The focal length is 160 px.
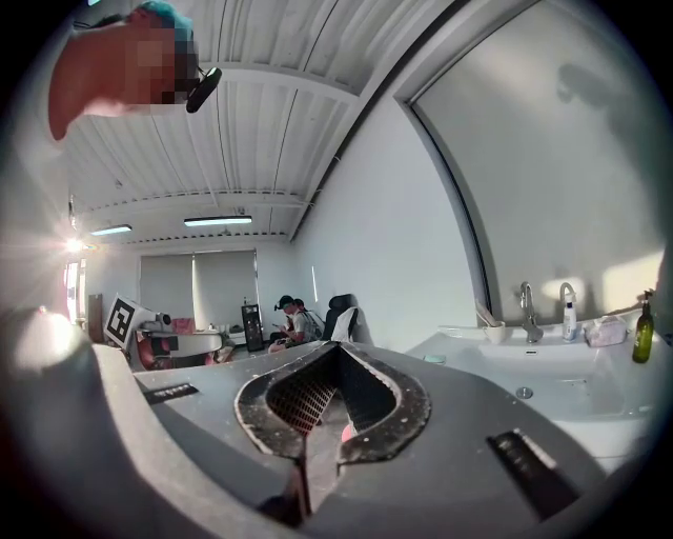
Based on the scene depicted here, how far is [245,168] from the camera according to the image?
1.758m

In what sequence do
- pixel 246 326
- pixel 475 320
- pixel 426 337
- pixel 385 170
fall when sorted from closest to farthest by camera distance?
pixel 475 320 < pixel 426 337 < pixel 385 170 < pixel 246 326

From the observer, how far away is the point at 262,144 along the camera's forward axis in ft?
4.835

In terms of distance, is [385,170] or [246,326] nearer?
[385,170]

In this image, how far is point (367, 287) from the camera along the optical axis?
1.456 meters

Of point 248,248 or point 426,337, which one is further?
point 248,248

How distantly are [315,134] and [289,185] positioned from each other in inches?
39.76

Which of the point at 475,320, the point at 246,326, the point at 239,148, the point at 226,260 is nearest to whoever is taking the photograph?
the point at 475,320

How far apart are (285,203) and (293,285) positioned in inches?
86.10

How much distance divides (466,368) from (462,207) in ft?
2.736

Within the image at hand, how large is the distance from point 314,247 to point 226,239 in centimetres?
268.2

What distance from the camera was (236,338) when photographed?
3216 mm

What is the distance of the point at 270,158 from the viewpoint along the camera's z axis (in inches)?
67.17

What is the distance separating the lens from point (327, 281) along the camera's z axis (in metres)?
2.296

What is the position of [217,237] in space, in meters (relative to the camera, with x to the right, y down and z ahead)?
(-3.130, -0.766, 3.524)

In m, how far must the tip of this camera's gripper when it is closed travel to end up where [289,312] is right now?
2.046

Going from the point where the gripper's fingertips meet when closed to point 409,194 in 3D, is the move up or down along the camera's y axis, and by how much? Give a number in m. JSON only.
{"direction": "up", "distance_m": 0.531}

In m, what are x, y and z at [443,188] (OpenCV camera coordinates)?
(0.580, -0.428, 0.729)

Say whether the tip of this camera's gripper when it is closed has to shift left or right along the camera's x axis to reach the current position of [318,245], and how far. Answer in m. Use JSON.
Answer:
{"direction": "left", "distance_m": 0.313}

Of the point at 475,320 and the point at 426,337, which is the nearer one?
the point at 475,320

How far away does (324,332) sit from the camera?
178.0cm

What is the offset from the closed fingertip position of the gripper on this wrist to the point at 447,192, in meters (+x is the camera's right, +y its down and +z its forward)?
(0.611, -0.465, 0.620)

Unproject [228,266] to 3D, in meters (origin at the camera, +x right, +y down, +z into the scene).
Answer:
(-2.787, 0.000, 3.610)

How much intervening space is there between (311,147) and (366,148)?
794mm

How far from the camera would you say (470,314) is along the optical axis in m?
0.649

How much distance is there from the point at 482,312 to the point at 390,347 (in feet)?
2.717

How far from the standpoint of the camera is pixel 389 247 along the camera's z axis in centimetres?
116.5
